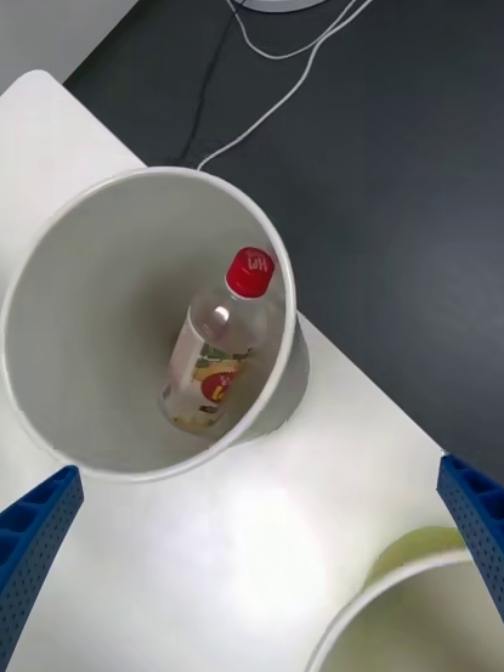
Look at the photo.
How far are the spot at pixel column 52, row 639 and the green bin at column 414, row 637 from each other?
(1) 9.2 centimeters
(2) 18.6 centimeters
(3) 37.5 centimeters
3

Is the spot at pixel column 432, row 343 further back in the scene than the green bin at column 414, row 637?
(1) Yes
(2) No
1

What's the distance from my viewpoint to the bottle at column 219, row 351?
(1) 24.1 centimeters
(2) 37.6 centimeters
2

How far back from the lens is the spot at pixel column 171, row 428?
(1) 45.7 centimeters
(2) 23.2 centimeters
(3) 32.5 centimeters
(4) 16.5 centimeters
1

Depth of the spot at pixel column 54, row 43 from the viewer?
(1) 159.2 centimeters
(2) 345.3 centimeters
1

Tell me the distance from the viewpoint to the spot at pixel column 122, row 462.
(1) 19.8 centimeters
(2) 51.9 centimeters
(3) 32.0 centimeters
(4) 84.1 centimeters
3

